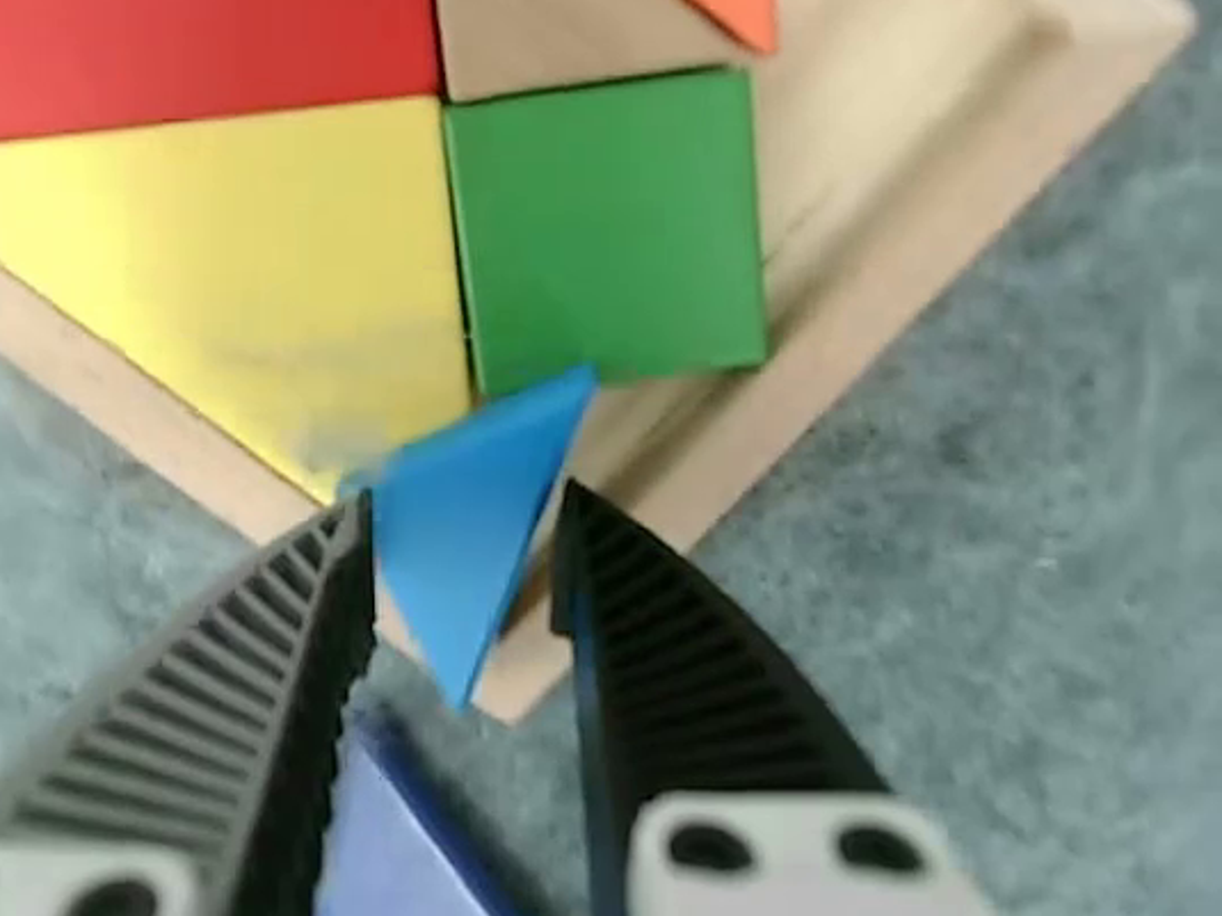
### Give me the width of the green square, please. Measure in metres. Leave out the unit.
0.036

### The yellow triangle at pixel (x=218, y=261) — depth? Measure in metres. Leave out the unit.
0.126

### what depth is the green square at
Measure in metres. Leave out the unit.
0.123

